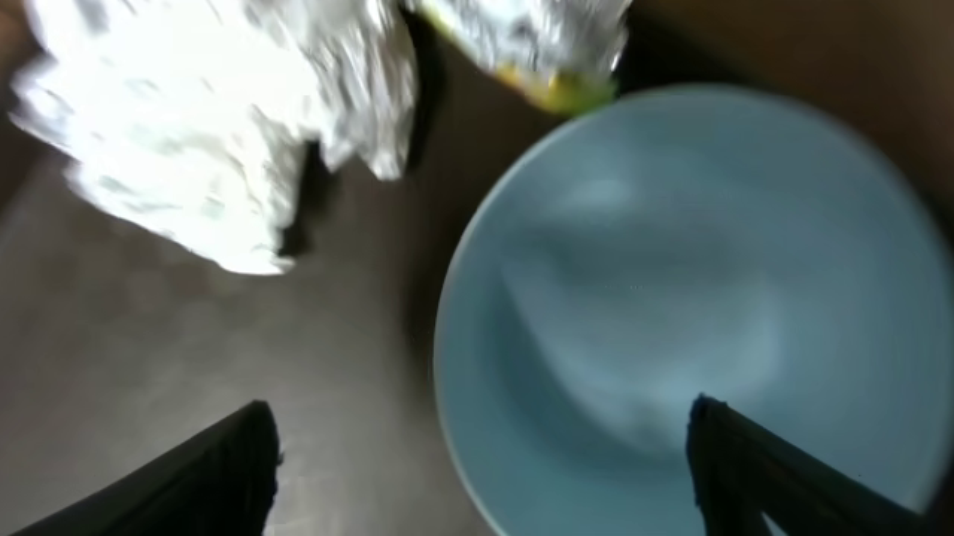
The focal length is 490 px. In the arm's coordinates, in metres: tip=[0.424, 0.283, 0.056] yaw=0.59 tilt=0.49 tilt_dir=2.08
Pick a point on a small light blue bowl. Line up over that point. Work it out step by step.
Small light blue bowl: pixel (701, 255)
Going straight down, the gripper lands at: (468, 413)
Error right in the picture ≈ 0.076 m
Error up in the picture ≈ 0.042 m
Picture right, in the arm's axes = (cos(yaw), sin(yaw)) = (cos(0.59), sin(0.59)) = (0.831, 0.556)
Picture up, in the arm's axes = (-sin(yaw), cos(yaw)) = (-0.556, 0.831)
Move = error right × picture right + error up × picture up = 0.076 × (0.831, 0.556) + 0.042 × (-0.556, 0.831) = (0.040, 0.077) m
Goal = tip + move = (0.424, 0.283) + (0.040, 0.077) = (0.464, 0.360) m
Length of the move = √(0.040² + 0.077²) = 0.087 m
Lined up before the move (within 0.02 m)? 0.087 ≥ 0.02, so no
